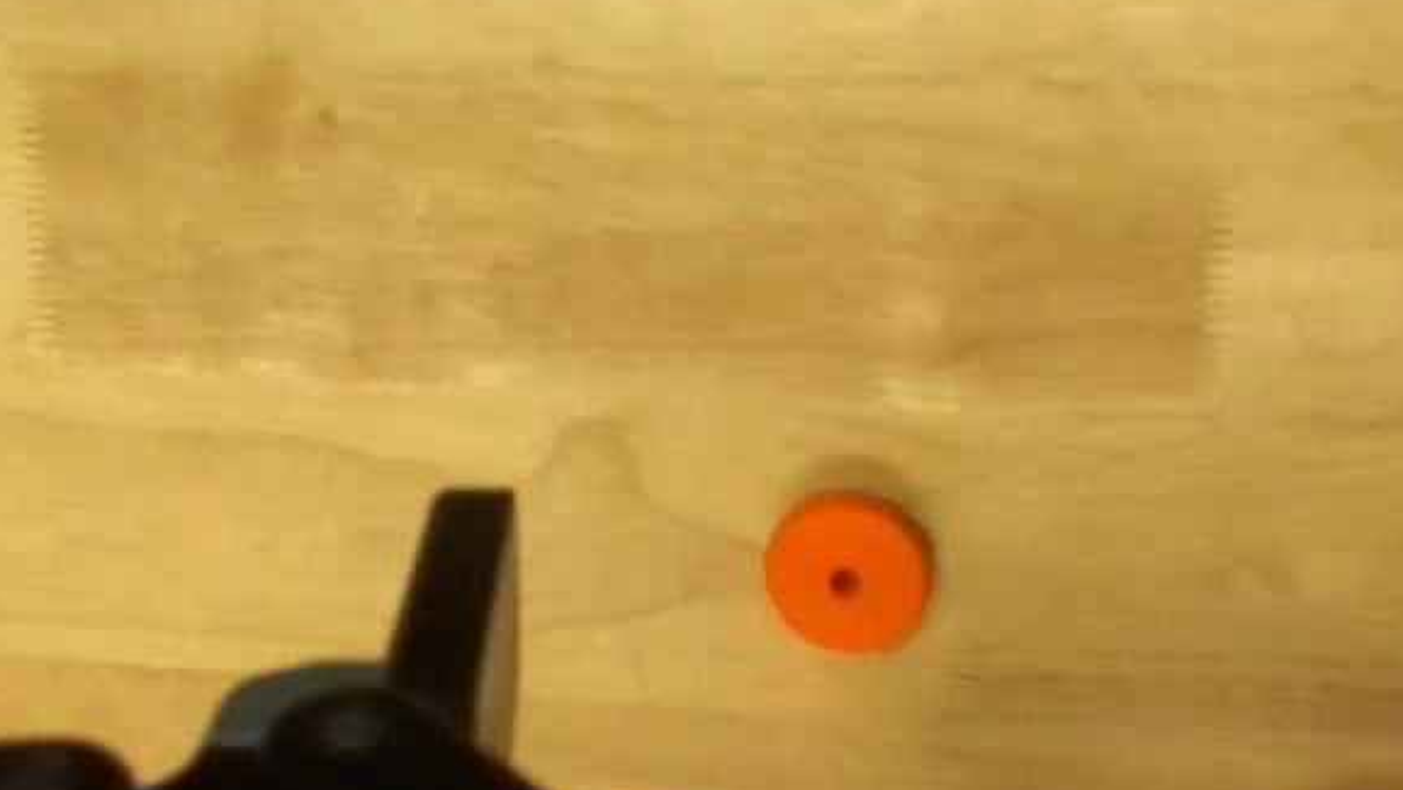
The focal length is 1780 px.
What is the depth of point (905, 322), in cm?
39.4
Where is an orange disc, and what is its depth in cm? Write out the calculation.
Position in the image: (854, 550)
Edge pixels: (764, 573), (932, 573)
Size in the image = 932 - 764 = 168 px
Real size ≈ 3.7 cm
Depth = focal length * real size / size in the image = 1780 * 3.7 / 168 = 39.2 cm
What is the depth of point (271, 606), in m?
0.44
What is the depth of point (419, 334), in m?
0.42
